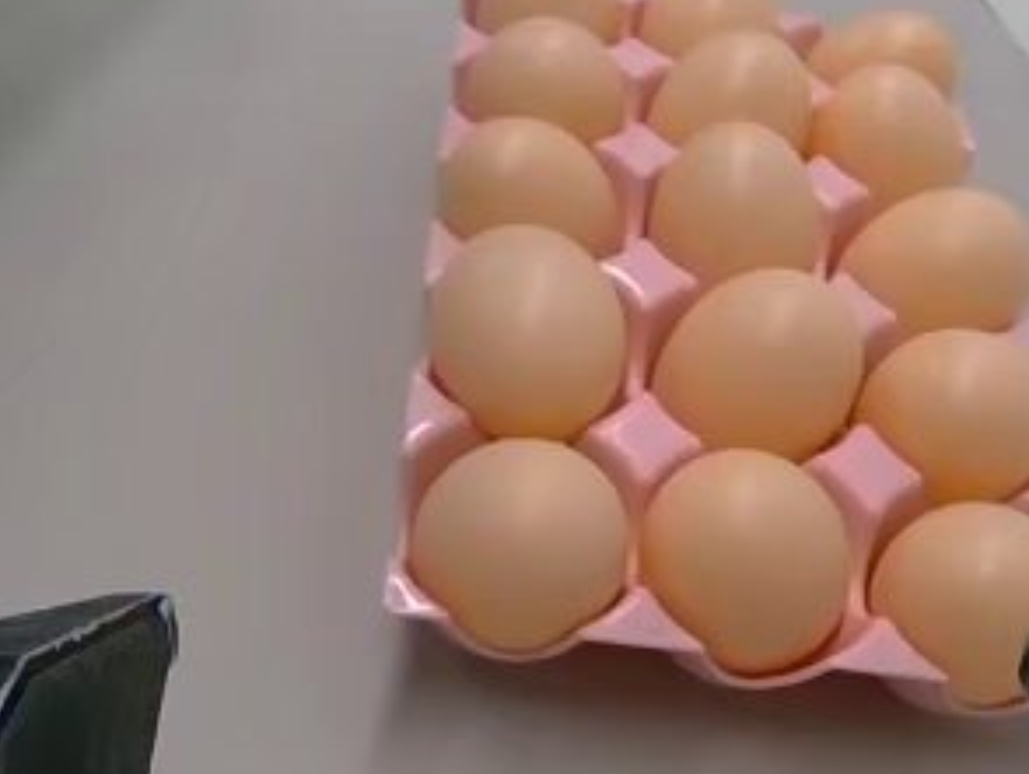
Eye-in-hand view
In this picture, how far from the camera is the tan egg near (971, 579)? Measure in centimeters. 25.1 cm.
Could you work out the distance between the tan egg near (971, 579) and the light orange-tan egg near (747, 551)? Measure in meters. 0.042 m.
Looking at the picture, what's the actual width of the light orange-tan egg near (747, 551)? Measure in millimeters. 39 mm.
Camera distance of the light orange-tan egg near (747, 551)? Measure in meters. 0.246 m.
